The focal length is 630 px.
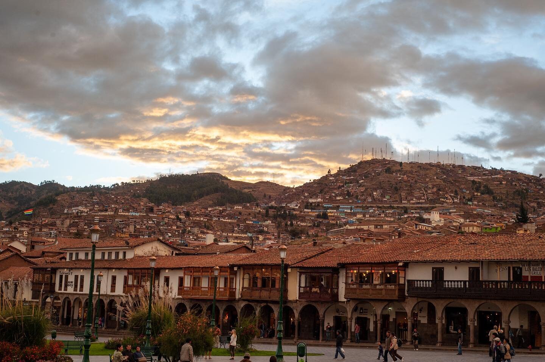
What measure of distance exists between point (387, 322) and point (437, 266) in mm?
6898

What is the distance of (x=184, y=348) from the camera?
69.8ft

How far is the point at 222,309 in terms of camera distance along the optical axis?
5331 cm

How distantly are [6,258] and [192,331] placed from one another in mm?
58411

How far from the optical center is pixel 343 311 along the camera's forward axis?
46844mm

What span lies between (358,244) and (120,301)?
2340cm

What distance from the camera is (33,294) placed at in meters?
71.1

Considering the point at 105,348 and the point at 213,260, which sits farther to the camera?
the point at 213,260

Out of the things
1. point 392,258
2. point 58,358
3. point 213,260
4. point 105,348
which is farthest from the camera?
point 213,260

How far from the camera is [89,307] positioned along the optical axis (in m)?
22.2

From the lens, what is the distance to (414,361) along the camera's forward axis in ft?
88.9

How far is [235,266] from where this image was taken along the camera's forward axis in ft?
173

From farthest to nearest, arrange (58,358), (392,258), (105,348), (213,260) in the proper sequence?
1. (213,260)
2. (392,258)
3. (105,348)
4. (58,358)

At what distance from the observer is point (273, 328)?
49.3 m

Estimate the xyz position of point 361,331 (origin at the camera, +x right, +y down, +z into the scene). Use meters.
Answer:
(6.35, 10.80, 45.25)

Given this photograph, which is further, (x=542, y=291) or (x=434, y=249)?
(x=434, y=249)

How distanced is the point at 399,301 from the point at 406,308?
1.39 m

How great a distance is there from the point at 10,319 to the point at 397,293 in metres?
26.0

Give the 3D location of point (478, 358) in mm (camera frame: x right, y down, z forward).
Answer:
(9467, 8137, 29062)

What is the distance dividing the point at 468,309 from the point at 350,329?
29.7 feet

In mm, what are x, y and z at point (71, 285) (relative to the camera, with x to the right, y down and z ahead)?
(-21086, 10931, 66438)

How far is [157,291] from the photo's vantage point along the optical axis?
42.5m

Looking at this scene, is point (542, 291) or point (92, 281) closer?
point (92, 281)
